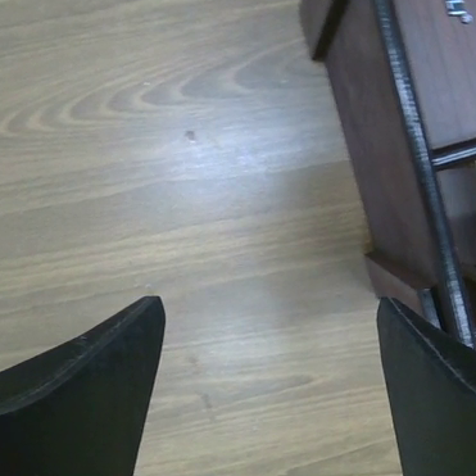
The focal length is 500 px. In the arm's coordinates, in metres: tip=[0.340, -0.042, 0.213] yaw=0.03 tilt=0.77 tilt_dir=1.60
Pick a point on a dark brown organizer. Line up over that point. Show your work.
Dark brown organizer: at (429, 22)
Spot straight below the gripper: (281, 239)
Gap right in the picture ≈ 0.062 m
Gap up in the picture ≈ 0.100 m
Picture right, in the arm's axes = (cos(yaw), sin(yaw)) = (cos(0.03), sin(0.03)) = (1.000, 0.030)
Picture up, in the arm's axes = (-sin(yaw), cos(yaw)) = (-0.030, 1.000)
Move = gap right · picture right + gap up · picture up = 0.062 · (1.000, 0.030) + 0.100 · (-0.030, 1.000) = (0.059, 0.102) m
Target = tip + move = (0.340, -0.042) + (0.059, 0.102) = (0.399, 0.060) m
Distance to move = √(0.059² + 0.102²) = 0.118 m
Lined up already (within 0.02 m)? 0.118 ≥ 0.02, so no
